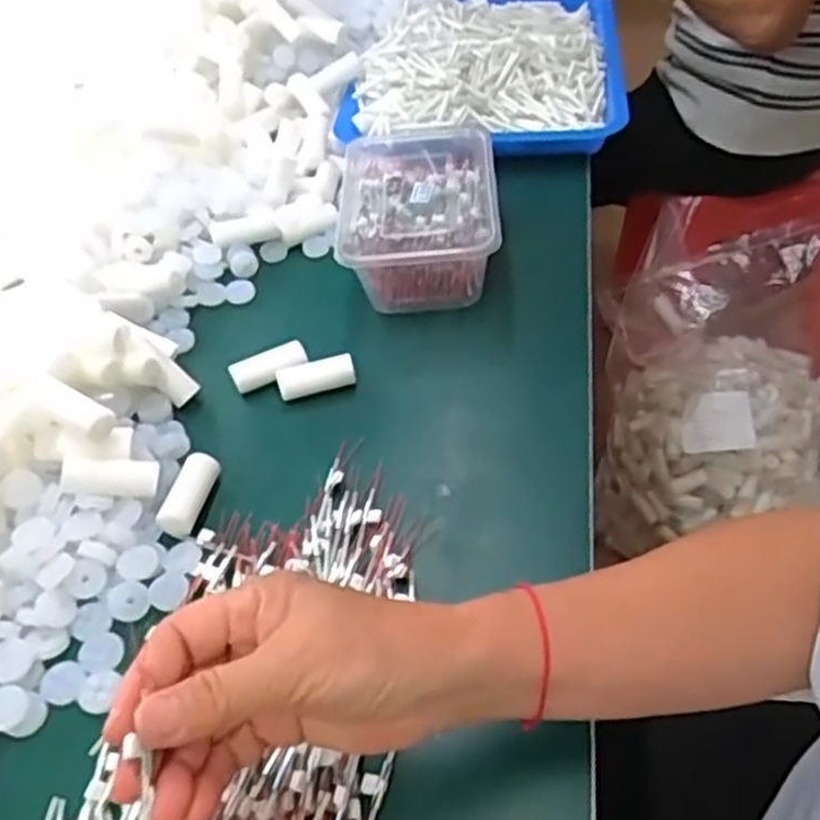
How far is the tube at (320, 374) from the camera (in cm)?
54.5
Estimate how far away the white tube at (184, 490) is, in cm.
48.2
